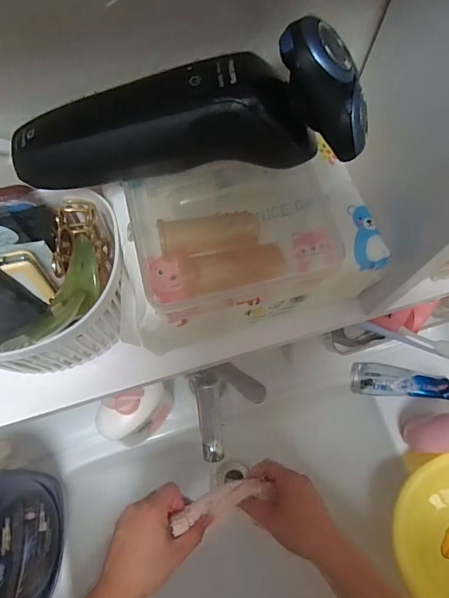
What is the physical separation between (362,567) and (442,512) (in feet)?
0.640

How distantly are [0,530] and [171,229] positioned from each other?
0.378 m

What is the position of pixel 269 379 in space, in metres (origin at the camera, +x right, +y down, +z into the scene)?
(0.072, 0.130, 0.658)

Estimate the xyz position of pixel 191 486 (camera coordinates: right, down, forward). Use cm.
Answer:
(-5.6, 31.7, 69.2)

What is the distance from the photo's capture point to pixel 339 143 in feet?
0.556

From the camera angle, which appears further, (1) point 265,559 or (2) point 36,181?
(1) point 265,559

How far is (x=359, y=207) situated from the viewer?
0.233m

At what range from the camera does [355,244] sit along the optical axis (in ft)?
0.747

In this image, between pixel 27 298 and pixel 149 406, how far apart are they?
310 mm

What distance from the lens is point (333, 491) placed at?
688 mm

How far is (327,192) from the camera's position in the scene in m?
0.234

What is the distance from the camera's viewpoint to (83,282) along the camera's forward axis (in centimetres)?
21.6

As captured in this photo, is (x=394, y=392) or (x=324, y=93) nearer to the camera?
(x=324, y=93)

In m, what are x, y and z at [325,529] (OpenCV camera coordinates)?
(0.116, 0.264, 0.468)

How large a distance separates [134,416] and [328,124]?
0.425m

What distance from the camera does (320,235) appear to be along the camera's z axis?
0.739ft

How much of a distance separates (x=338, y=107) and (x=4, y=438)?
0.617m

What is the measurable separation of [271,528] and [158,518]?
13.9cm

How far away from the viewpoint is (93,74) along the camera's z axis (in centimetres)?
18.7

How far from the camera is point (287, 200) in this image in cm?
23.0

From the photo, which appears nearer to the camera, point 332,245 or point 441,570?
point 332,245

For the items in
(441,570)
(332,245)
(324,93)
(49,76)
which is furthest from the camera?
(441,570)

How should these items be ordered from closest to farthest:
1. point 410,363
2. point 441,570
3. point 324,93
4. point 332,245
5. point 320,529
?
point 324,93
point 332,245
point 320,529
point 441,570
point 410,363
